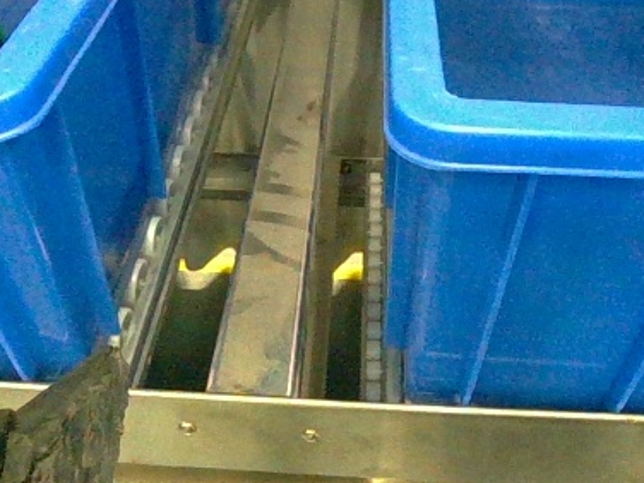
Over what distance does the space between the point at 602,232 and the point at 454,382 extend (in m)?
0.108

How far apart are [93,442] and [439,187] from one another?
14.6 centimetres

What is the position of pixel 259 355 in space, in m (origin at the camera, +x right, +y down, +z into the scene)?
(-0.029, 0.053, 0.319)

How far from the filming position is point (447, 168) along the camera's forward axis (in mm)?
202

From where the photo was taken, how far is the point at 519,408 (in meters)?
0.313

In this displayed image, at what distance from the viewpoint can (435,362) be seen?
0.292m

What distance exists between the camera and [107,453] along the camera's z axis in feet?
0.312

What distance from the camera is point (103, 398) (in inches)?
3.66

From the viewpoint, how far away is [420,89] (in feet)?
0.665

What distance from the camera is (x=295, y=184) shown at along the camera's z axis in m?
0.408

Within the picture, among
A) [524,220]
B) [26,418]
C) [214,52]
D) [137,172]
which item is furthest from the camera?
[214,52]

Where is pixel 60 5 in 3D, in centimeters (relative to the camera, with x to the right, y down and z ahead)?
(-9.5, -8.6, 24.9)

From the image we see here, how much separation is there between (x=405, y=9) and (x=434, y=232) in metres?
0.084

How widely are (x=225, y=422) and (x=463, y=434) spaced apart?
0.102 meters

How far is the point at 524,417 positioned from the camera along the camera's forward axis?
0.923 feet

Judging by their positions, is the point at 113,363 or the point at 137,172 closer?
the point at 113,363

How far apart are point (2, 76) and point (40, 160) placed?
3.7 cm

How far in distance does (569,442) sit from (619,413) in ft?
0.093

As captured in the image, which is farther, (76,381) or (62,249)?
(62,249)

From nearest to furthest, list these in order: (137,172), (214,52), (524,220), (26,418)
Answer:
(26,418) → (524,220) → (137,172) → (214,52)

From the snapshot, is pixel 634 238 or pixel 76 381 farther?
pixel 634 238

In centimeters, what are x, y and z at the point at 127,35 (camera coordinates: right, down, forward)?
(-9.0, -9.6, 31.5)

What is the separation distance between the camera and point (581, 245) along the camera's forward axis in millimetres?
229
